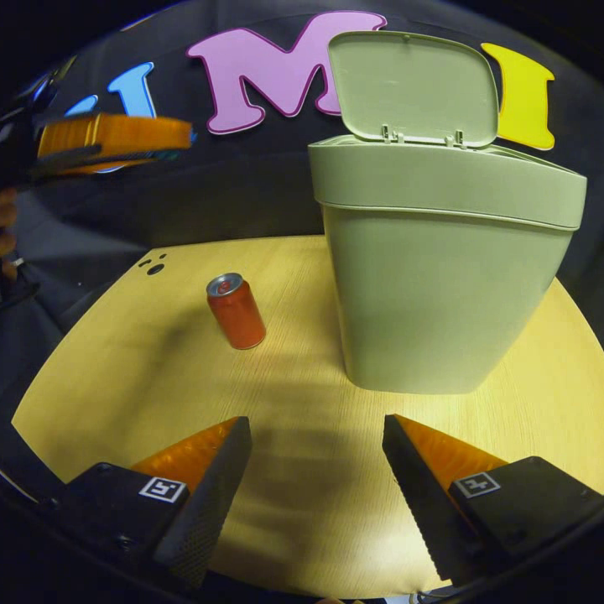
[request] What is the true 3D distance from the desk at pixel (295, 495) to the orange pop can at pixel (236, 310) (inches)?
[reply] Just about 10.4 inches.
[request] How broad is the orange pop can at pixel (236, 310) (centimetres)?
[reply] It measures about 6.0 centimetres.
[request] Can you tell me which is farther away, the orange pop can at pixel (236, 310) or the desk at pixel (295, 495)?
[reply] The orange pop can sits farther back.
